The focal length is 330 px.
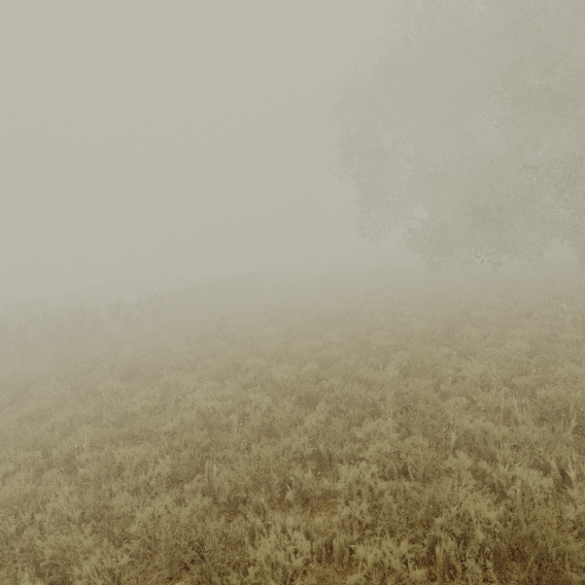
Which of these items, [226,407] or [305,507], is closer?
[305,507]

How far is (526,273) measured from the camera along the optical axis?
2046 centimetres

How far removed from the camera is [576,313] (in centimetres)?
1001

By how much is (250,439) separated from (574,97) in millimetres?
17354

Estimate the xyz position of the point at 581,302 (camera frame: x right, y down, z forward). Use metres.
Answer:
(10.06, 0.35, 11.37)

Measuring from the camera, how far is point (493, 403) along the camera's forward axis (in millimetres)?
5616

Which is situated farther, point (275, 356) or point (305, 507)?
point (275, 356)

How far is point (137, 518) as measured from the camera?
12.5 feet

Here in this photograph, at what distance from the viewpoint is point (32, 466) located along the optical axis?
5.81m

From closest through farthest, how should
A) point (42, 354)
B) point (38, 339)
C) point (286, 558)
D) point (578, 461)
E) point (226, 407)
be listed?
point (286, 558), point (578, 461), point (226, 407), point (42, 354), point (38, 339)

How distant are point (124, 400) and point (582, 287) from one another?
16954mm

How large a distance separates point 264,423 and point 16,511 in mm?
3648

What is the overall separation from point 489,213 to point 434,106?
910cm

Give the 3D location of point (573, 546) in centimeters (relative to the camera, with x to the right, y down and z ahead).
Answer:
(242, 219, 277)

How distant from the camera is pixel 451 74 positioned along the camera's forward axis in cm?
2002

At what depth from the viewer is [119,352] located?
11.6 m

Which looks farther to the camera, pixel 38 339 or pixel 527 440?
pixel 38 339

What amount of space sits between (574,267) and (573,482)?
20.5 meters

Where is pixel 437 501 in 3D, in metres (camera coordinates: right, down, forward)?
(1.59, 2.29, 3.55)

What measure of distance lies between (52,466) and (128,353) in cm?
620

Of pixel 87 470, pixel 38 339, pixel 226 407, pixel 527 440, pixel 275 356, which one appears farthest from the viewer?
pixel 38 339

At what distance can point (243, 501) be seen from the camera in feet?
14.9

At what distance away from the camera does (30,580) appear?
11.7 ft
